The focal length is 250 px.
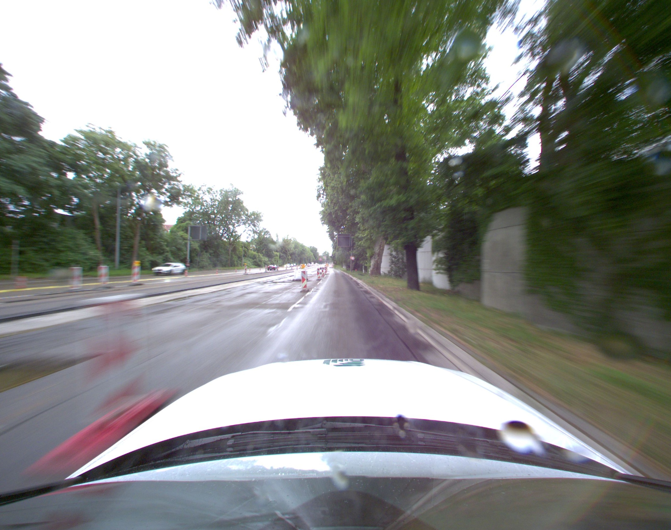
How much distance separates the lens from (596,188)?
511 cm

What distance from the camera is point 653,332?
5382 mm

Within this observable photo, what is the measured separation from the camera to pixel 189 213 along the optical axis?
162 ft

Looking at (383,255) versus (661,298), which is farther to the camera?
(383,255)

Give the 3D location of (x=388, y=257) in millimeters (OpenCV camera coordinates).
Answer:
(5932, -778, 30869)

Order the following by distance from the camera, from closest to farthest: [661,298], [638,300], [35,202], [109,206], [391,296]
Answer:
[661,298]
[638,300]
[391,296]
[35,202]
[109,206]

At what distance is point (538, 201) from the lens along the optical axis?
6.92 metres

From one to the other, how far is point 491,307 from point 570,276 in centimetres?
256

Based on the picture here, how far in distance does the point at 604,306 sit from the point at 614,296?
0.29 meters

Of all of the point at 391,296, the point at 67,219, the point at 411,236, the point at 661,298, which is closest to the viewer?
the point at 661,298

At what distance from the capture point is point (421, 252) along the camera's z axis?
22.3m

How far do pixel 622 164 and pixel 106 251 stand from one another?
4225 centimetres

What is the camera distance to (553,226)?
22.0 ft

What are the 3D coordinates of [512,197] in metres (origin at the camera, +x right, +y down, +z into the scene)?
(5.60, -2.11, 8.14)

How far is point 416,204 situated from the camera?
13733 mm

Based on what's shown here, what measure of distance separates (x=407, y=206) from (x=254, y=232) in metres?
56.0

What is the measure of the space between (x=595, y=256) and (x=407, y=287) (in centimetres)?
816

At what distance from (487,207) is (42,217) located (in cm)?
3712

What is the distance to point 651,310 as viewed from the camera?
213 inches

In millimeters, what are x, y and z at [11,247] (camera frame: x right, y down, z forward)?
(-28039, -1383, 21420)

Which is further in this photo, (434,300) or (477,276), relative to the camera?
(477,276)

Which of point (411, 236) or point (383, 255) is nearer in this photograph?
point (411, 236)

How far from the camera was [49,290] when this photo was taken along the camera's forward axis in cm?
1357
